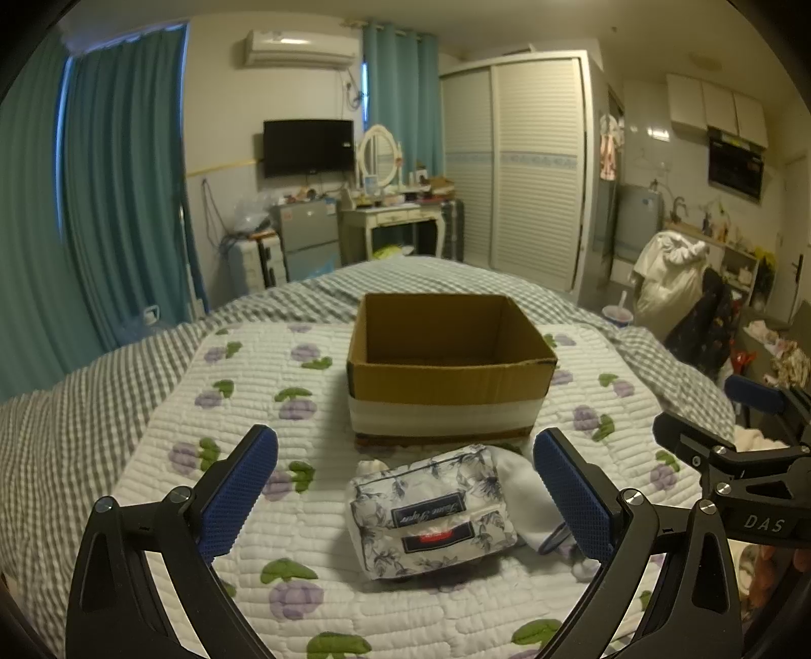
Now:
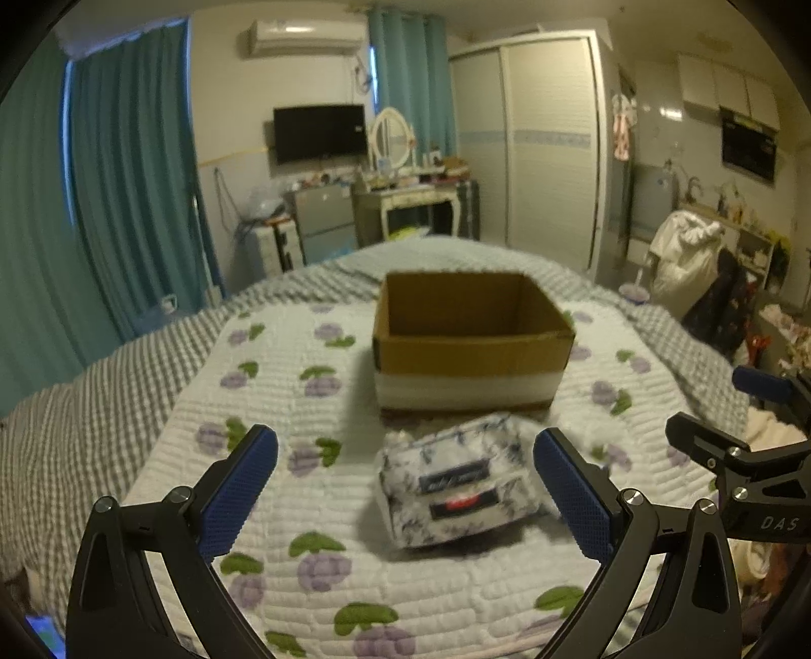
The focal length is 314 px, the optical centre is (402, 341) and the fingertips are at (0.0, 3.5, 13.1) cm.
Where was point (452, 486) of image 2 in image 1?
[426, 519]
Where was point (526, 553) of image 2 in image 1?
[503, 586]
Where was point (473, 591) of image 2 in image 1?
[448, 625]
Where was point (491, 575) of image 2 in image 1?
[467, 609]
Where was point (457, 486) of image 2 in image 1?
[430, 520]
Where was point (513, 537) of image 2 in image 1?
[489, 570]
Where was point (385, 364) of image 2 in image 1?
[359, 390]
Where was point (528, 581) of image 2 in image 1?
[505, 615]
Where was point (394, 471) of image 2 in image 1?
[366, 502]
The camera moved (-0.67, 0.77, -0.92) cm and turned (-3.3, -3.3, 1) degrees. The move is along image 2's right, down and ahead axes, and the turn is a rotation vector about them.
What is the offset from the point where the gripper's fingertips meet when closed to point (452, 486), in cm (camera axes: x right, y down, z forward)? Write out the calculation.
Same point in image 1: (426, 519)
Lens distortion: too large to triangulate
Depth by eye ≈ 20.8 cm
Right of the camera ≈ 3.7 cm
Down from the camera ≈ 10.5 cm
From the fingertips = (right, down, depth) − fingertips = (3.7, 10.5, 20.8) − (0.0, 3.5, 13.1) = (3.7, 7.0, 7.7) cm
Is that point where the fingertips would close? no
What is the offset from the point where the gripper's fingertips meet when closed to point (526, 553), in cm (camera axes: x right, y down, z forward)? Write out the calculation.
Same point in image 1: (503, 586)
Lens distortion: too large to triangulate
Depth by eye ≈ 18.8 cm
Right of the camera ≈ 9.6 cm
Down from the camera ≈ 16.5 cm
From the fingertips = (right, down, depth) − fingertips = (9.6, 16.5, 18.8) − (0.0, 3.5, 13.1) = (9.6, 13.0, 5.7) cm
Is that point where the fingertips would close? no
